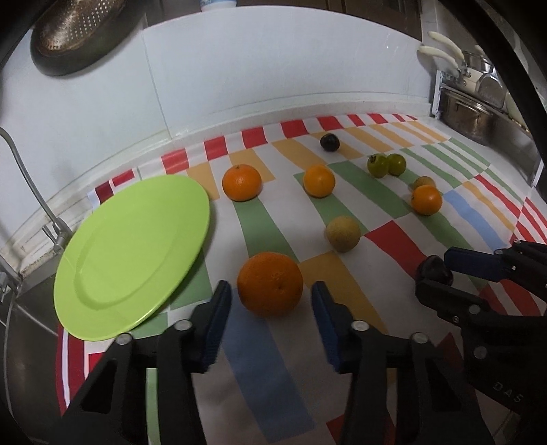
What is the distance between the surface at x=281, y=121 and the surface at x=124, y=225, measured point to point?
It comes to 0.298 meters.
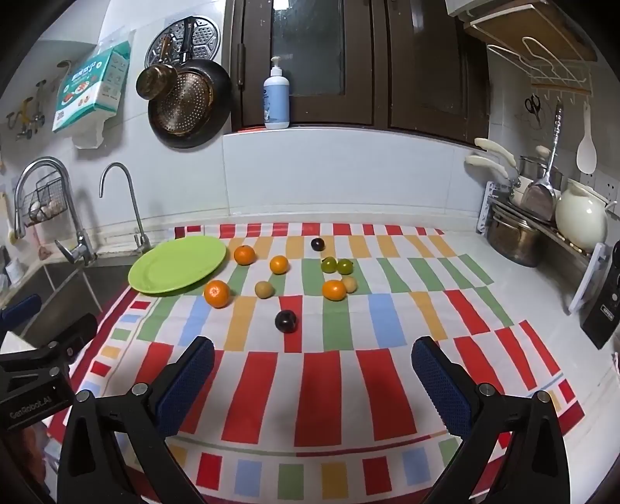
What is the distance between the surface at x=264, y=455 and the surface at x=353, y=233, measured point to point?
It comes to 0.496 meters.
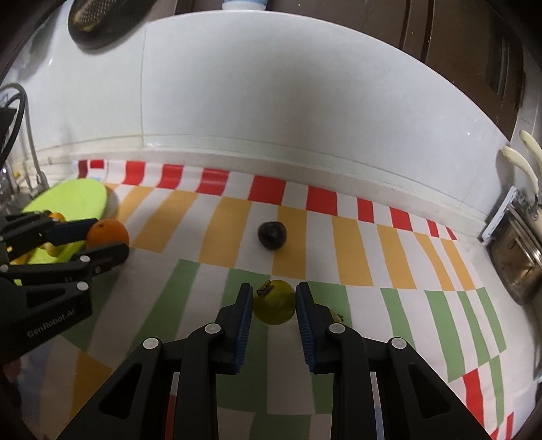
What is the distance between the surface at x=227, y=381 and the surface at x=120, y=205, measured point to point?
It comes to 0.240 meters.
